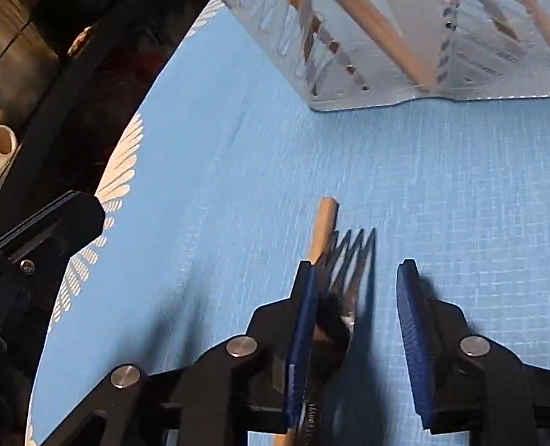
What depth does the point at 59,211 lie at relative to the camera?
0.411 feet

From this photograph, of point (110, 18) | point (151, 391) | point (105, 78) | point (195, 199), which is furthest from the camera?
point (105, 78)

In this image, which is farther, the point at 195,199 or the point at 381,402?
the point at 195,199

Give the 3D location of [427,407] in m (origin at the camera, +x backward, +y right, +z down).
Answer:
(-0.067, 0.028, 0.038)

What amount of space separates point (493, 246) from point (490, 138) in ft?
0.147

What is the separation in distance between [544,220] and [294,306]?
0.083m

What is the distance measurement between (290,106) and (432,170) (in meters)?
0.099

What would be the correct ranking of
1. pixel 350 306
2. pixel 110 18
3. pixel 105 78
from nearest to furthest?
pixel 350 306, pixel 110 18, pixel 105 78

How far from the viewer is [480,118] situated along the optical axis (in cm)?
13.4

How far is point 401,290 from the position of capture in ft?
0.362

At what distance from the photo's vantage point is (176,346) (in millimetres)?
178

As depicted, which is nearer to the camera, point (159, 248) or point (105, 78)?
point (159, 248)

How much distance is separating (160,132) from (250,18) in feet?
0.551

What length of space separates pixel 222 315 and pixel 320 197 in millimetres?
67

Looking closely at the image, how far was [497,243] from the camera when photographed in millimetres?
111

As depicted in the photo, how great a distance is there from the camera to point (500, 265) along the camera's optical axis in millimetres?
107

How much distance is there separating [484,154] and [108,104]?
28.63 inches

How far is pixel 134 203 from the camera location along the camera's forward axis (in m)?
0.265

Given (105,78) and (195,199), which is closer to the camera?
(195,199)

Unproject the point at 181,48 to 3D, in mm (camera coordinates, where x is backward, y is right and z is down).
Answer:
(-376, -106, -179)

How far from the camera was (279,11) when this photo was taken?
0.461 feet

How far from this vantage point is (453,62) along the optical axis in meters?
0.134

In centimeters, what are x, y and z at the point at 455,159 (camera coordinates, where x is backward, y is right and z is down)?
(-13.4, 6.7, -2.3)
